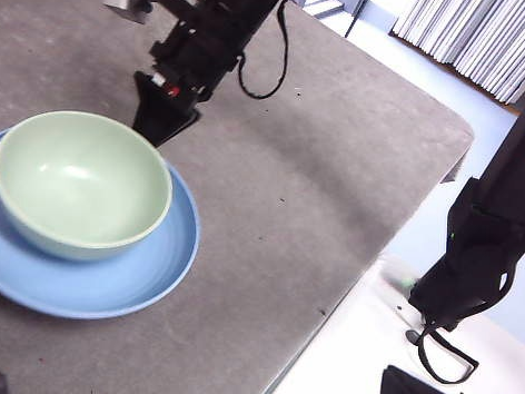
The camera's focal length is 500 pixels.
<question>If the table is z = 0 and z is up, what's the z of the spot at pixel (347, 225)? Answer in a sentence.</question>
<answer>Relative to the table, the height of the spot at pixel (347, 225) is 0.0 centimeters.</answer>
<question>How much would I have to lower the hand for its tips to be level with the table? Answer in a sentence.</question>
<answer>The fingertips are 26.7 centimeters off the table.</answer>
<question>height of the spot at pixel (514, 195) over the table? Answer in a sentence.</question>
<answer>The spot at pixel (514, 195) is 16.1 centimeters above the table.</answer>
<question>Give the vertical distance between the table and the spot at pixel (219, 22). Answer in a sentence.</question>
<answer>Measured up from the table, the spot at pixel (219, 22) is at 17.8 centimeters.</answer>
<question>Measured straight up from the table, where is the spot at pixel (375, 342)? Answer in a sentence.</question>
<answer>The spot at pixel (375, 342) is 0.0 centimeters above the table.</answer>
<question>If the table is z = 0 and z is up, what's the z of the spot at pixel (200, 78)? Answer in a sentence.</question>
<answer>Relative to the table, the height of the spot at pixel (200, 78) is 13.0 centimeters.</answer>
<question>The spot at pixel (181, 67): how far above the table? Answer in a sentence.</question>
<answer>Measured up from the table, the spot at pixel (181, 67) is at 13.2 centimeters.</answer>
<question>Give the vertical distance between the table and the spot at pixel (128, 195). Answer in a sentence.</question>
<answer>Measured up from the table, the spot at pixel (128, 195) is at 4.5 centimeters.</answer>
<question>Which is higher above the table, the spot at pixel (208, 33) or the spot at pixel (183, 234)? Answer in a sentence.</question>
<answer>Of the spot at pixel (208, 33) and the spot at pixel (183, 234), the spot at pixel (208, 33) is higher.</answer>
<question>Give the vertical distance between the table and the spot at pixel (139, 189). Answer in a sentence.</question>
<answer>Measured up from the table, the spot at pixel (139, 189) is at 5.2 centimeters.</answer>
